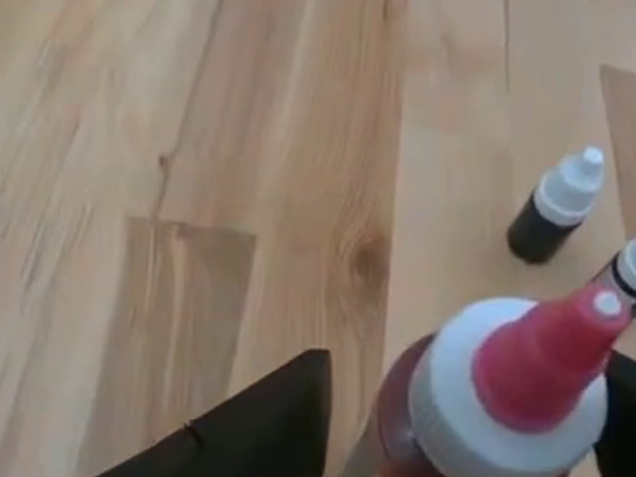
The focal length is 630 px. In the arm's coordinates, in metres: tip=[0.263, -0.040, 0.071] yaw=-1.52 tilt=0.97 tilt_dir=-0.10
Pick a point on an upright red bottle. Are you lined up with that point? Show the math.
Upright red bottle: pixel (481, 424)
Spot straight below the gripper: (463, 380)
Gap right in the image ≈ -0.005 m (measured parallel to the ground, though from here the point appears right of the landing spot)
Gap up in the image ≈ -0.017 m
Image right, in the arm's axes = (cos(yaw), sin(yaw)) = (cos(-1.52), sin(-1.52)) = (0.051, -0.999)
Image up, in the arm's axes = (-sin(yaw), cos(yaw)) = (0.999, 0.051)
Move = gap right * image right + gap up * image up = -0.005 * (0.051, -0.999) + (-0.017) * (0.999, 0.051) = (-0.017, 0.004) m
Target = tip + move = (0.263, -0.040) + (-0.017, 0.004) = (0.246, -0.036) m
Length of the move = sqrt((-0.017)^2 + 0.004^2) = 0.017 m
Lined up (within 0.02 m)? 0.017 < 0.02, so yes
